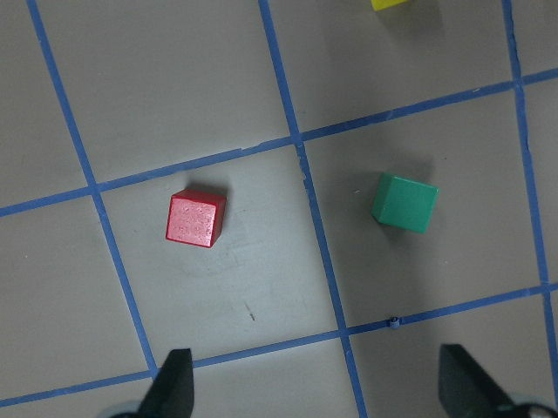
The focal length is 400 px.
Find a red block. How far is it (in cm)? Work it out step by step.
Position in the image: (196, 212)
Opposite edges: (190, 243), (199, 192)
Size in the image = √((199 − 190)² + (243 − 192)²) = 52 px
Physical size ≈ 5.6 cm
Distance from the camera = focal length × physical size / size in the image = 400 × 5.6 / 52 = 43.1 cm
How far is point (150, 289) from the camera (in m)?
0.479
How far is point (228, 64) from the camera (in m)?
0.429
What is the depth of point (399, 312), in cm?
47.6
